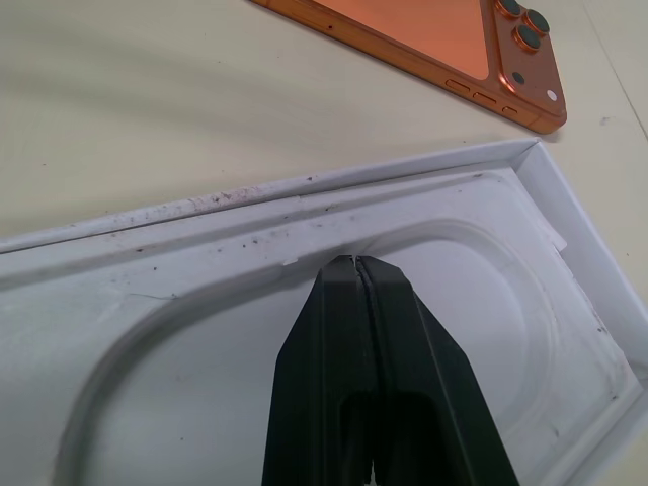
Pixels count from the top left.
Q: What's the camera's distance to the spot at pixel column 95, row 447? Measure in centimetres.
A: 7.1 centimetres
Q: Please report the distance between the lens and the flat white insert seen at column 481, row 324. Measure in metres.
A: 0.115 metres
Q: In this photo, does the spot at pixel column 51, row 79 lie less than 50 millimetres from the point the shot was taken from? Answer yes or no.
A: no
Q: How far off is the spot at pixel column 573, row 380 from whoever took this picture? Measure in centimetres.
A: 11.3 centimetres
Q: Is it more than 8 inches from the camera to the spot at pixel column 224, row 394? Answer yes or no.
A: no
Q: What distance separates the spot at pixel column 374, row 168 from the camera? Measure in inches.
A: 4.3 inches
